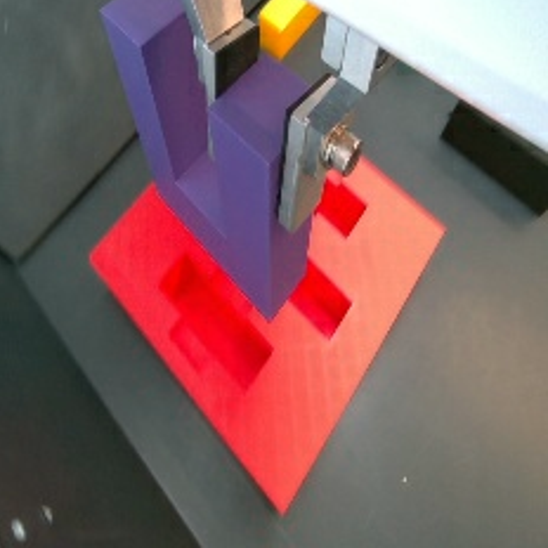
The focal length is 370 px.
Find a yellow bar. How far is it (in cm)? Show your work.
Location: (284, 20)
Edges: (263, 7), (300, 37)
Size in the image = √((300 − 263)² + (37 − 7)²) = 48 px
Actual size ≈ 5.7 cm
Depth = focal length × actual size ÷ size in the image = 370 × 5.7 ÷ 48 = 43.9 cm
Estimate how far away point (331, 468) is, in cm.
31.8
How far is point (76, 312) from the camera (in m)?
0.376
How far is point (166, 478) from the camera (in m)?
0.321
